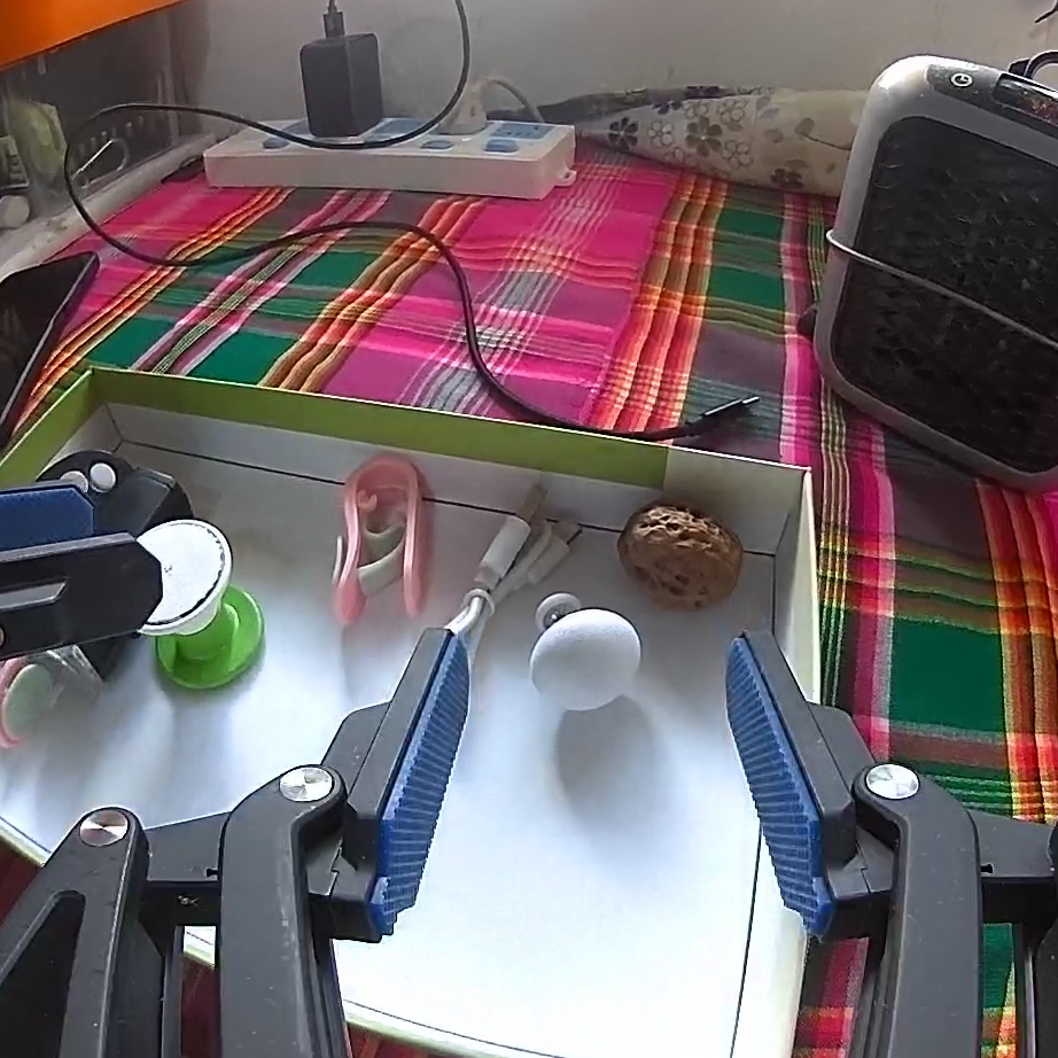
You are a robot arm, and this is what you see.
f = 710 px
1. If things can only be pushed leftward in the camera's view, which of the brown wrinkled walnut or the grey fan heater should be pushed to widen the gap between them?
The brown wrinkled walnut
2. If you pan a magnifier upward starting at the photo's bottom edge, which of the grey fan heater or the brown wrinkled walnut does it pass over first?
The brown wrinkled walnut
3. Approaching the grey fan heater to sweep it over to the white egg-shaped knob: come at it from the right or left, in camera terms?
Right
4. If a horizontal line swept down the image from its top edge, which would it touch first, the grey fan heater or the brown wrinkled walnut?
The grey fan heater
